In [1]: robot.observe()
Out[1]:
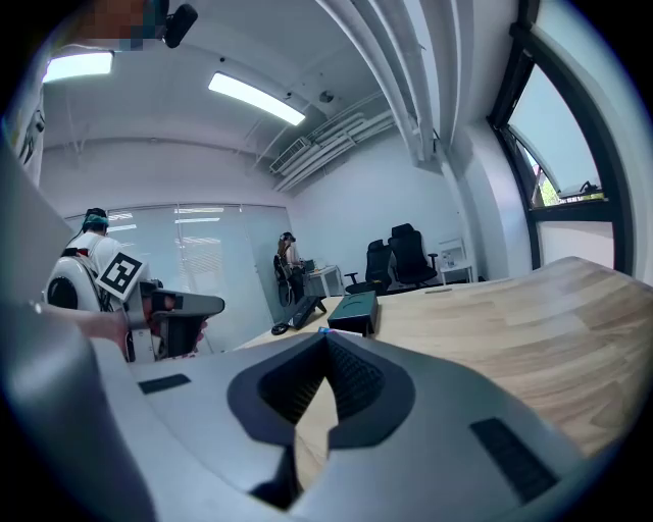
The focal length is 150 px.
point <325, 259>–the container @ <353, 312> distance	2.9 m
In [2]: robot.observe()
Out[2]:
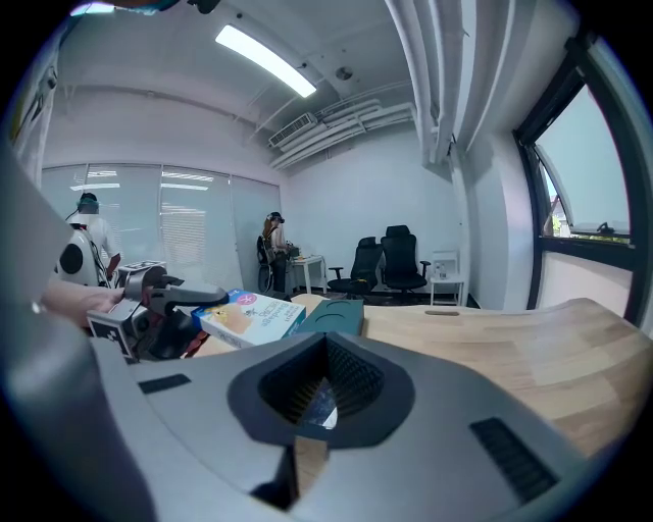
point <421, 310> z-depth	0.5 m
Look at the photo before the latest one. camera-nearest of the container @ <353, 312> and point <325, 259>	the container @ <353, 312>
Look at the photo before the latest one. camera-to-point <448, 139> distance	1.3 m
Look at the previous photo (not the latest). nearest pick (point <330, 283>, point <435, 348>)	point <435, 348>
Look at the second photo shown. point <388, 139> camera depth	2.1 m
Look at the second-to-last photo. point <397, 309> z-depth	0.6 m
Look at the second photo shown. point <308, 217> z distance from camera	3.1 m
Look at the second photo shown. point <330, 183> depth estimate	2.8 m
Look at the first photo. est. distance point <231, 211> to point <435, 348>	3.3 m
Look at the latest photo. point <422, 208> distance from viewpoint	2.0 m
